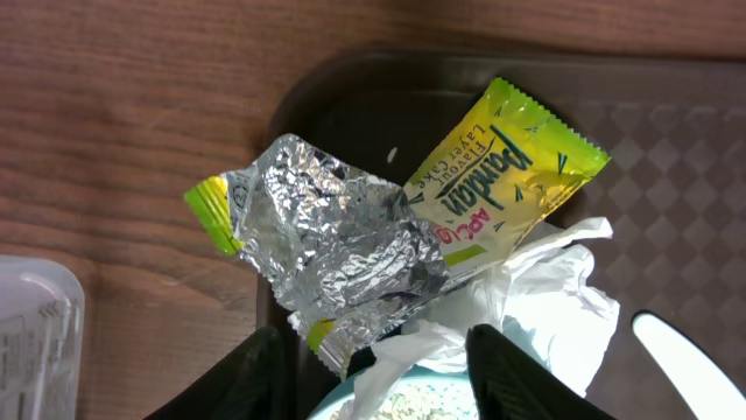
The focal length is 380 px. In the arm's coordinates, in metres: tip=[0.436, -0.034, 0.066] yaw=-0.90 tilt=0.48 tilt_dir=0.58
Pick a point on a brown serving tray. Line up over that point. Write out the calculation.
Brown serving tray: at (659, 110)
Going straight down, the gripper lands at: (368, 315)
Offset right in the image: about 0.131 m
Offset up in the image: about 0.082 m
Image right, in the arm's axes = (cos(yaw), sin(yaw)) = (cos(-0.90), sin(-0.90)) = (0.622, -0.783)
Image up, in the arm's axes = (-sin(yaw), cos(yaw)) = (0.783, 0.622)
Move = offset right * image right + offset up * image up = 0.131 * (0.622, -0.783) + 0.082 * (0.783, 0.622) = (0.146, -0.052) m
Goal = tip + move = (0.436, -0.034) + (0.146, -0.052) = (0.582, -0.086) m
Length of the move = sqrt(0.146^2 + (-0.052)^2) = 0.155 m
Already lined up (within 0.02 m)? 0.155 >= 0.02, so no
